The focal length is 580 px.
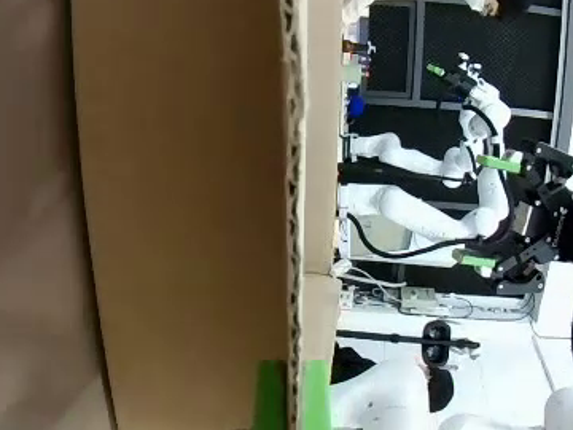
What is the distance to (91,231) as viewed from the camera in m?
0.232

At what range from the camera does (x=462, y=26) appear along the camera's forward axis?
4.180 metres

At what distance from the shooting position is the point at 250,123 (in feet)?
0.658

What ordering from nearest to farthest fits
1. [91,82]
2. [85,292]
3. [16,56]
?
[16,56]
[91,82]
[85,292]

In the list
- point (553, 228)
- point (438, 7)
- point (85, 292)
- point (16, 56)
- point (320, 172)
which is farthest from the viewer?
point (438, 7)

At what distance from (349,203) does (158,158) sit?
184.1cm

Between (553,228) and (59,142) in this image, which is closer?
(59,142)

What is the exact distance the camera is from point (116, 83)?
20.6 centimetres

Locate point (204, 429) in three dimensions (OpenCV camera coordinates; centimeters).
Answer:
(-3.8, 10.0, 25.5)

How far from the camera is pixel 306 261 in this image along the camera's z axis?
500mm

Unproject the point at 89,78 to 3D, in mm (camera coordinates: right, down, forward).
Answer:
(-75, -52, 208)

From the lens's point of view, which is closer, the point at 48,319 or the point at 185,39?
the point at 185,39

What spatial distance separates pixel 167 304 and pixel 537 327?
506.6 cm

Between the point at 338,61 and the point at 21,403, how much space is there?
34.8 centimetres

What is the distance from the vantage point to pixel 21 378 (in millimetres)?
197

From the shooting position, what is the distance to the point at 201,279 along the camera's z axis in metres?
0.227

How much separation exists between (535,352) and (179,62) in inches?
194.79

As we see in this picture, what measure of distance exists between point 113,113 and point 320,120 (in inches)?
10.66

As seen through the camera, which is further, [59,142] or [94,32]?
[59,142]

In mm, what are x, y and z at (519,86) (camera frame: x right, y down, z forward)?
(1851, -1033, 4280)

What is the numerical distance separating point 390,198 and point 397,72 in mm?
2676

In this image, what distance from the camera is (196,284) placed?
228 mm

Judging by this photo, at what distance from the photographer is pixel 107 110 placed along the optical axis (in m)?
0.211
